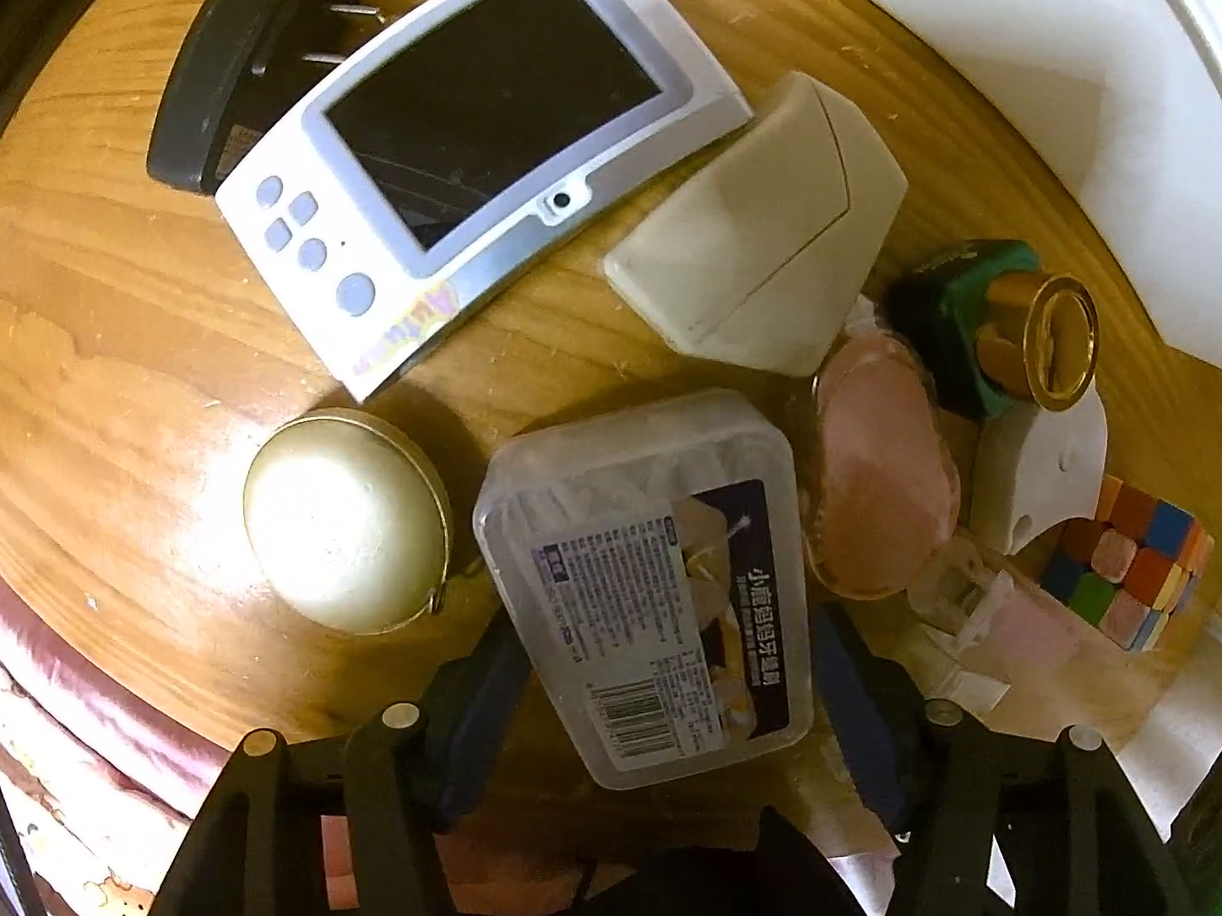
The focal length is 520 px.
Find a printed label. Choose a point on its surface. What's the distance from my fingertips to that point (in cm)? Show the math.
Where the fingertips would meet: at (666, 613), depth ≈ 13.1 cm
Printed label: at (663, 608), depth ≈ 9.3 cm
Ahead = object depth − fingertip depth = 9.3 − 13.1 = -3.8 cm
Right of the fingertips ≈ 0.0 cm
Down from the fingertips ≈ -1.1 cm
Total distance = √(ahead² + right² + down²) = √((-3.8)² + 0.0² + (-1.1)²) = 4.0 cm
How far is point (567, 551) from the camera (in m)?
0.09
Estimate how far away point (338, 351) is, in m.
0.08
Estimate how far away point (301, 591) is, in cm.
9.5
